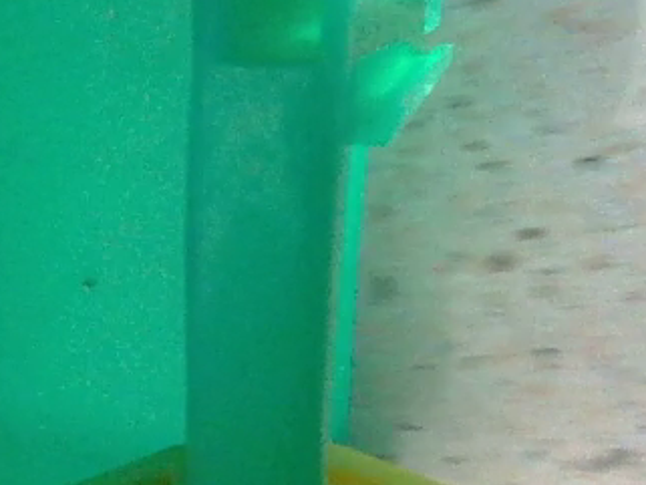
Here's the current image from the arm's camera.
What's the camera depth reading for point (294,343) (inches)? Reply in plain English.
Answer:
Estimated at 2.0 inches.
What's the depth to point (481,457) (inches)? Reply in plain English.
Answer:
Its depth is about 5.7 inches.
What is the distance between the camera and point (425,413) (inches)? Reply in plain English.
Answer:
It's about 5.7 inches away.
